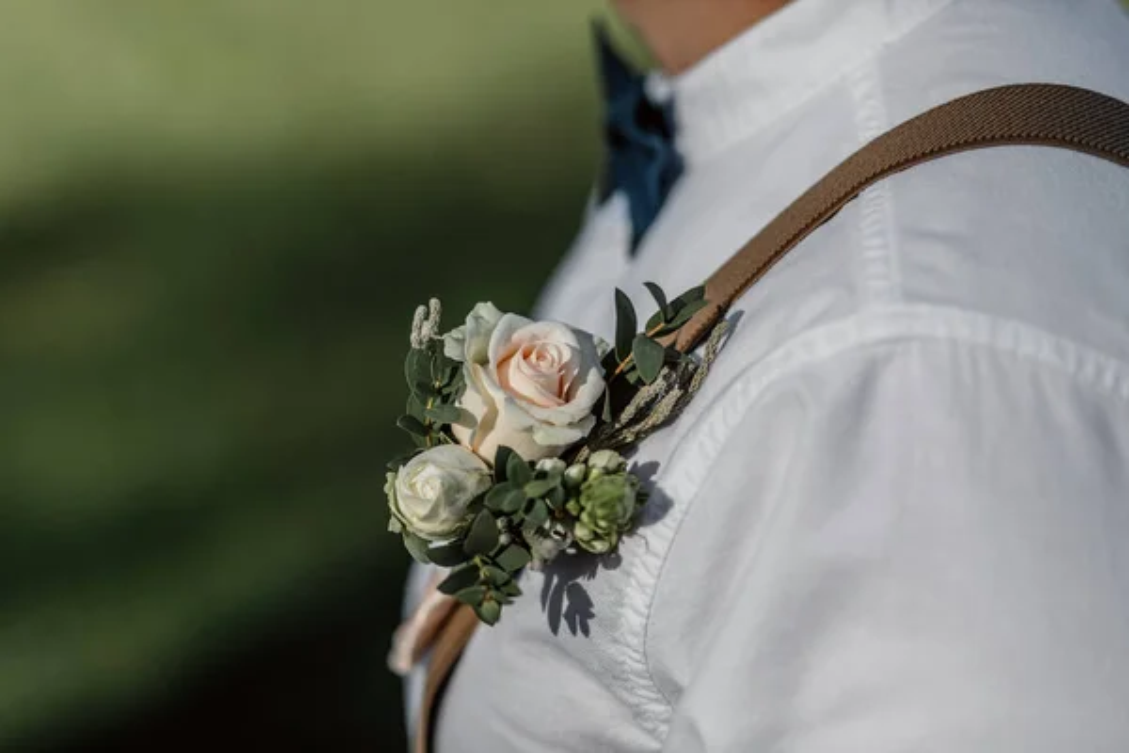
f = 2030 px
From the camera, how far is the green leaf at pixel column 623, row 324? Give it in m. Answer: Roughly 0.565 m from the viewpoint.
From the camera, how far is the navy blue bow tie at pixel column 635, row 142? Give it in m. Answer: Roughly 0.702 m from the viewpoint.
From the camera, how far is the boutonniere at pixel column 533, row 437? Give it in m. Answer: Roughly 0.553 m from the viewpoint.
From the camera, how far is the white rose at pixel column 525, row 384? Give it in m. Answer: Roughly 0.550 m from the viewpoint.
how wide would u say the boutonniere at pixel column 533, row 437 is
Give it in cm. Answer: Somewhere near 8.3 cm.
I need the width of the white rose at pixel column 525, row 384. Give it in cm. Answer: About 4.5 cm across.
